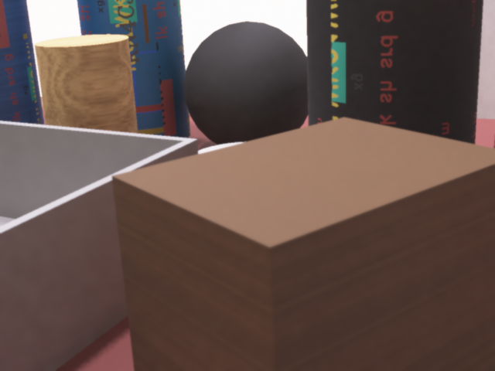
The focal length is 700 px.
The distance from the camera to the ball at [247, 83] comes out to 0.326 m.
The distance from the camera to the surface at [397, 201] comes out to 0.133 m.
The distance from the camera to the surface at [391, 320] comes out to 0.140 m.
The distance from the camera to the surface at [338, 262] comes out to 0.126 m.
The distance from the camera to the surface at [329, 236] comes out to 0.123 m.
